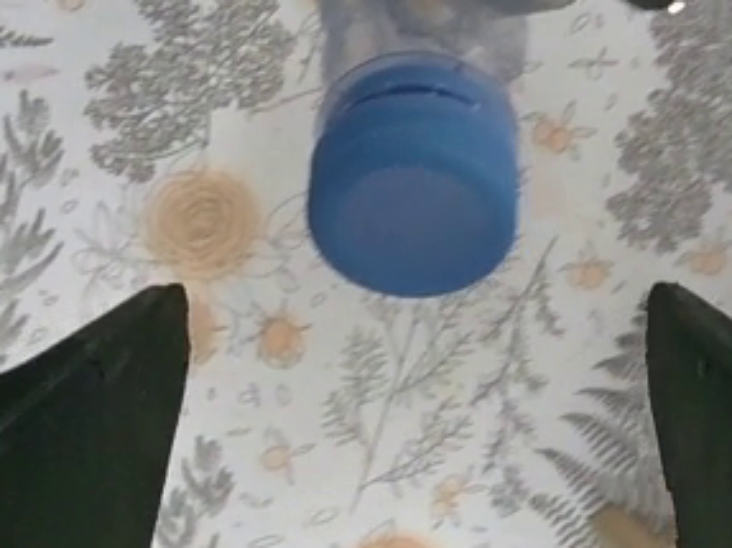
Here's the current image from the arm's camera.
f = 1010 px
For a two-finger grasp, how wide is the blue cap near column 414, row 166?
0.030 meters

